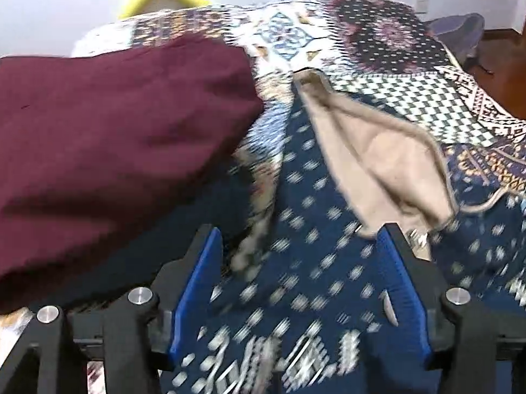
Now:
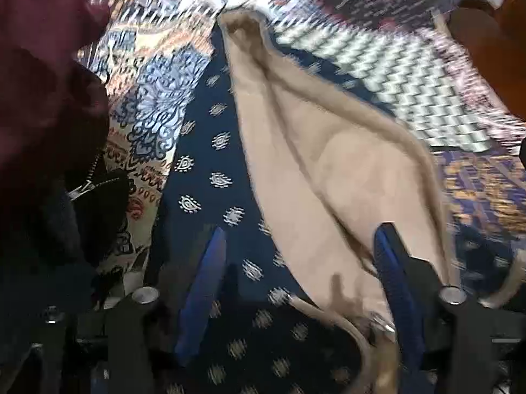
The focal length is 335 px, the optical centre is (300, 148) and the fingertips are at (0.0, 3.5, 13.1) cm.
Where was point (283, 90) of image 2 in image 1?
[341, 113]
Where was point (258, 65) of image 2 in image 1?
[322, 104]
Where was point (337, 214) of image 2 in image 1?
[381, 179]
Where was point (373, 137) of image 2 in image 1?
[399, 135]
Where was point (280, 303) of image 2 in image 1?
[351, 232]
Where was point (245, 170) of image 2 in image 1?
[323, 159]
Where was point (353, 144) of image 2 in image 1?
[387, 140]
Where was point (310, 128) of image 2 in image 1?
[360, 134]
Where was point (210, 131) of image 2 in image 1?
[300, 140]
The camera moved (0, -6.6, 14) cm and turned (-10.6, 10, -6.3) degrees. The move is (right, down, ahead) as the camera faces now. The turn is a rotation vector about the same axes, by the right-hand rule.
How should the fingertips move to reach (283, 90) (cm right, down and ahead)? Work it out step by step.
Match in image 1: (341, 113)
Lens distortion: small
Corrected for the turn = (341, 113) rotated by (10.6, -10, 6.3) degrees = (290, 50)
Shift in y = 50 − 90 = -40 px
Pixels from centre = 50 − 148 = -98 px
Depth = (focal length × move down − pixels from centre × move ahead) ÷ shift = (335 × (-6.6) − (-98) × 14) ÷ (-40) = (-2211 − (-1372)) ÷ (-40) = -839 ÷ (-40) = 21.0 cm
Right of the camera = (x − centre x) × depth ÷ focal length = (283 − 300) × 21.0 ÷ 335 = -1.1 cm
Down from the camera = (y − centre y) × depth ÷ focal length = (90 − 148) × 21.0 ÷ 335 = -3.6 cm
Offset = (right, down, depth) − fingertips = (-1.1, -3.6, 21.0) − (0.0, 3.5, 13.1) = (-1.1, -7.1, 7.9) cm
Is that point where the fingertips would close? no
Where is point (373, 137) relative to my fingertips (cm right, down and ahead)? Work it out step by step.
Match in image 1: (399, 135)
Lens distortion: small
Corrected for the turn = (399, 135) rotated by (10.6, -10, 6.3) degrees = (344, 81)
Shift in y = 81 − 137 = -56 px
Pixels from centre = 81 − 148 = -67 px
Depth = (focal length × move down − pixels from centre × move ahead) ÷ shift = (335 × (-6.6) − (-67) × 14) ÷ (-56) = (-2211 − (-938)) ÷ (-56) = -1273 ÷ (-56) = 22.7 cm
Right of the camera = (x − centre x) × depth ÷ focal length = (373 − 300) × 22.7 ÷ 335 = 4.9 cm
Down from the camera = (y − centre y) × depth ÷ focal length = (137 − 148) × 22.7 ÷ 335 = -0.7 cm
Offset = (right, down, depth) − fingertips = (4.9, -0.7, 22.7) − (0.0, 3.5, 13.1) = (4.9, -4.2, 9.6) cm
Is that point where the fingertips would close? no
